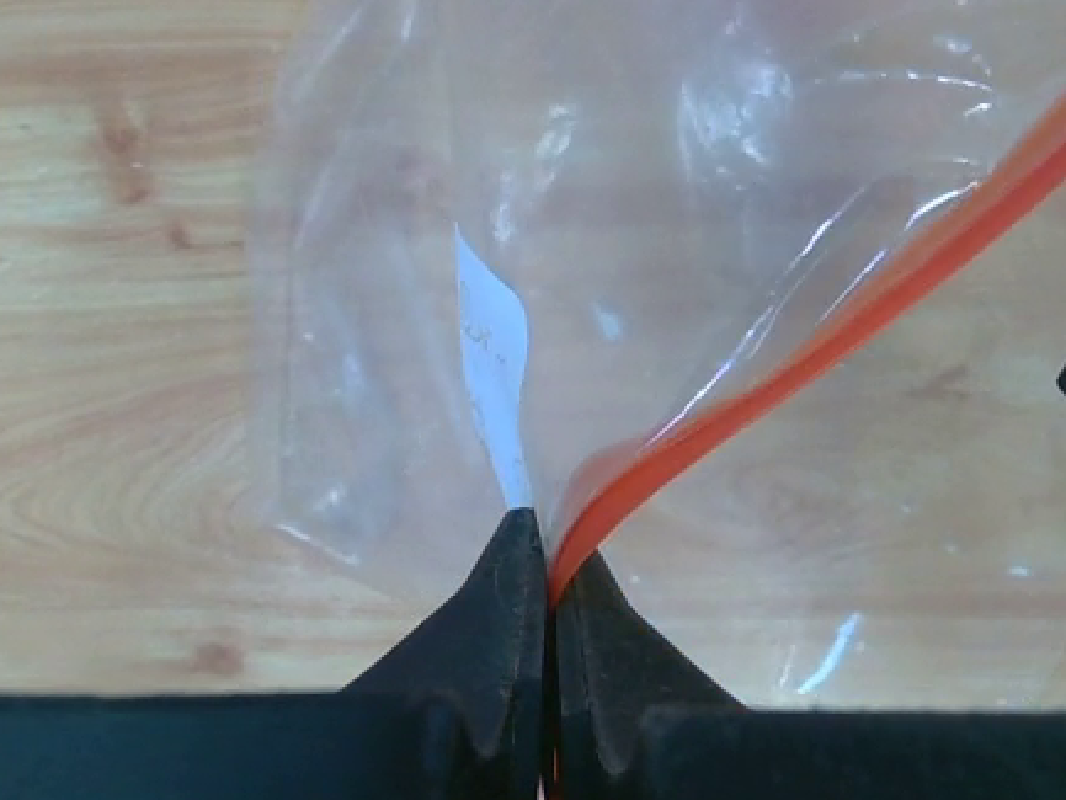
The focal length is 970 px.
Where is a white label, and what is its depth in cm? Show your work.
Location: (491, 358)
Opposite edges: (461, 370), (525, 367)
Apparent span = sqrt((525 - 461)^2 + (370 - 367)^2) = 64 px
True span ≈ 2.1 cm
Depth = focal length * true span / apparent span = 970 * 2.1 / 64 = 31.8 cm
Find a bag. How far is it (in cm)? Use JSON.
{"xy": [737, 148], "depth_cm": 31.8}
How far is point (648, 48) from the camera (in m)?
0.314
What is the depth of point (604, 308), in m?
0.320
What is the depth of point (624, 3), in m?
0.313
